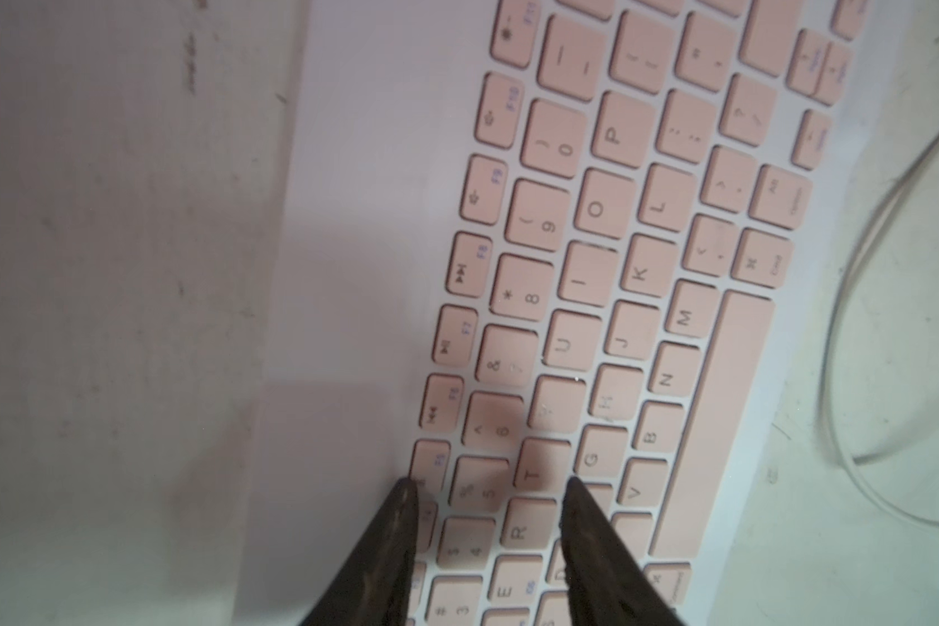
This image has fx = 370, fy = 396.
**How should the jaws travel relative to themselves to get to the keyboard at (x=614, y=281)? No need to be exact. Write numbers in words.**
three centimetres to the right; five centimetres up; two centimetres forward

